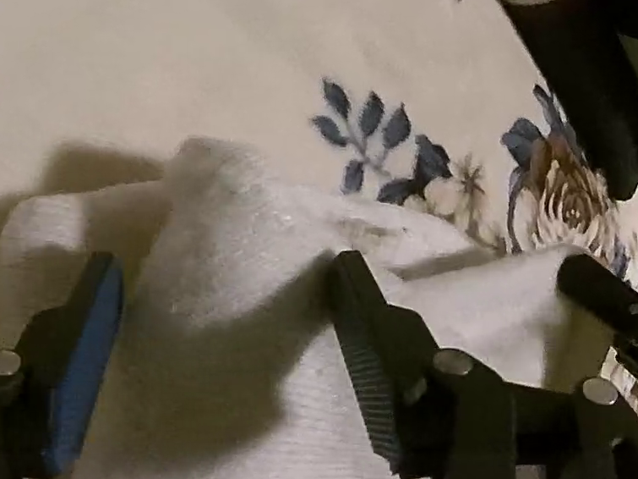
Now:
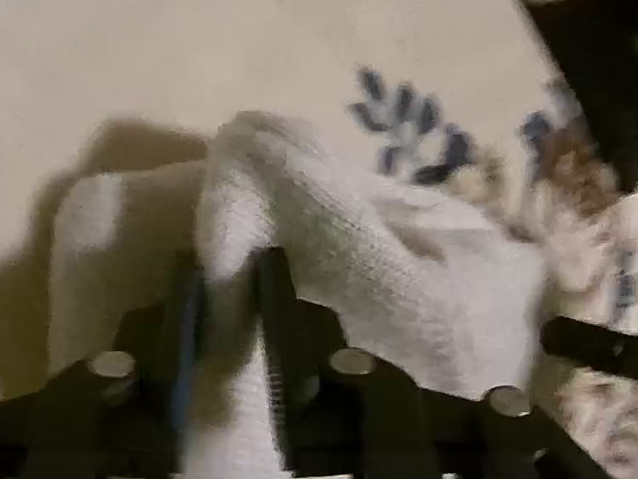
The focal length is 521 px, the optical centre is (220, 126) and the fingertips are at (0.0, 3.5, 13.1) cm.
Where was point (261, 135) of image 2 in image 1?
[203, 161]
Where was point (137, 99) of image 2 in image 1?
[80, 118]
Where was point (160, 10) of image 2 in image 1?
[107, 29]
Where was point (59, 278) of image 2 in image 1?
[3, 300]
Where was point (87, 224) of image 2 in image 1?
[26, 247]
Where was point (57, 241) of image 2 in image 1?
[0, 263]
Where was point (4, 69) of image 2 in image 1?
out of view
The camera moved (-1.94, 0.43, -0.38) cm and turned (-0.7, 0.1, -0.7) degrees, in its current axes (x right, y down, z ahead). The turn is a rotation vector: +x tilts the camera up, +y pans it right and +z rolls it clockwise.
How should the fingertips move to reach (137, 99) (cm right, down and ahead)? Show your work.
Same point in image 1: (80, 118)
Lens distortion: small
With the camera's turn undone = (80, 118) rotated by (0.7, -0.1, 0.7) degrees = (79, 110)
Shift in x = 79 − 137 = -58 px
Pixels from centre = 79 − 220 = -141 px
Depth = (focal length × move right − pixels from centre × move ahead) ÷ shift = (521 × (-1.94) − (-141) × (-0.38)) ÷ (-58) = (-1010.74 − 53.58) ÷ (-58) = -1064.32 ÷ (-58) = 18.4 cm
Right of the camera = (x − centre x) × depth ÷ focal length = (137 − 220) × 18.4 ÷ 521 = -2.9 cm
Down from the camera = (y − centre y) × depth ÷ focal length = (99 − 126) × 18.4 ÷ 521 = -1.0 cm
Offset = (right, down, depth) − fingertips = (-2.9, -1.0, 18.4) − (0.0, 3.5, 13.1) = (-2.9, -4.5, 5.3) cm
Between the fingers? no
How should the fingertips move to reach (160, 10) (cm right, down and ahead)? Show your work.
Same point in image 1: (107, 29)
Lens distortion: small
With the camera's turn undone = (107, 29) rotated by (0.7, -0.1, 0.7) degrees = (107, 21)
Shift in x = 107 − 160 = -53 px
Pixels from centre = 107 − 220 = -113 px
Depth = (focal length × move right − pixels from centre × move ahead) ÷ shift = (521 × (-1.94) − (-113) × (-0.38)) ÷ (-53) = (-1010.74 − 42.94) ÷ (-53) = -1053.68 ÷ (-53) = 19.9 cm
Right of the camera ≈ -2.4 cm
Down from the camera ≈ -4.5 cm
Offset = (right, down, depth) − fingertips = (-2.4, -4.5, 19.9) − (0.0, 3.5, 13.1) = (-2.4, -8.0, 6.8) cm
Between the fingers? no
